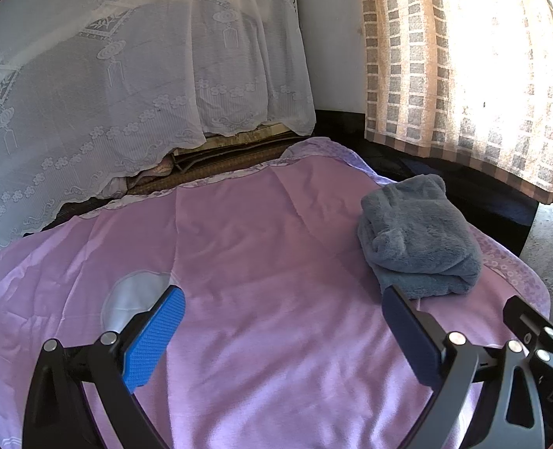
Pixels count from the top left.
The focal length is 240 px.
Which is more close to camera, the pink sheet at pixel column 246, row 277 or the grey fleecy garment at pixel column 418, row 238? Should be the grey fleecy garment.
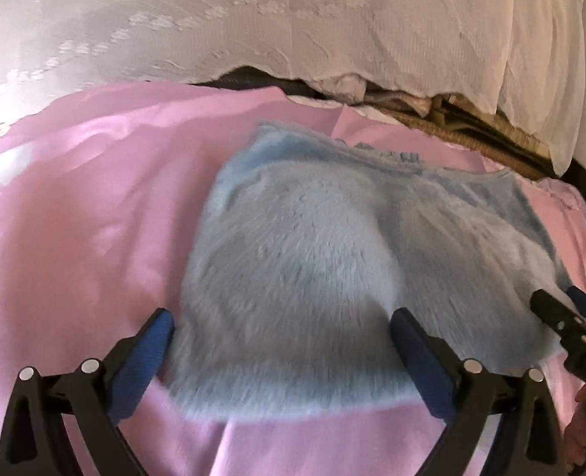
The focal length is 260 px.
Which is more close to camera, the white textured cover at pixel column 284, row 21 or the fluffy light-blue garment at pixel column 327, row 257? Should be the fluffy light-blue garment.
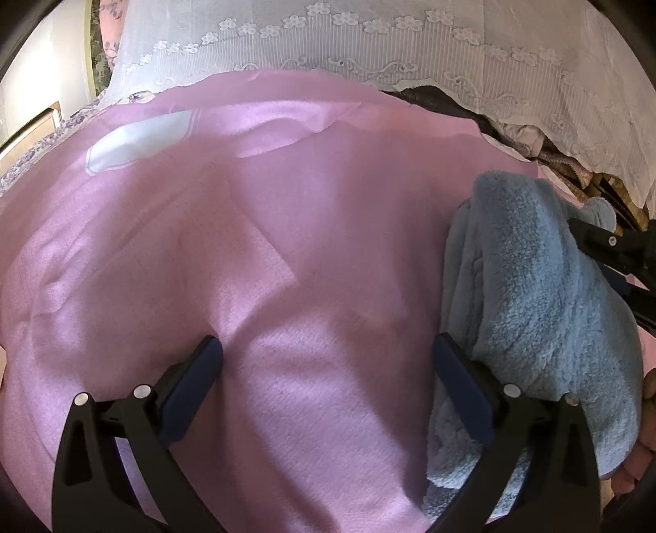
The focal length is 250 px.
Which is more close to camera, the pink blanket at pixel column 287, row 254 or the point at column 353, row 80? Should be the pink blanket at pixel column 287, row 254.
